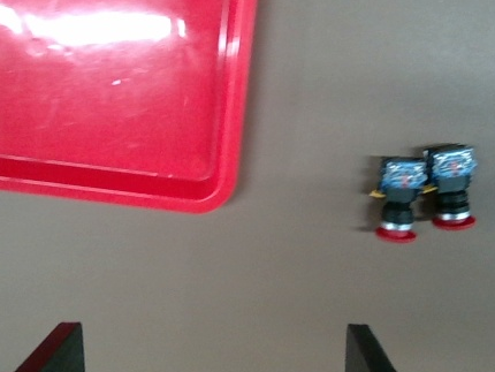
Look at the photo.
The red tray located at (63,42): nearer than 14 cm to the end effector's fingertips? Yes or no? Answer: no
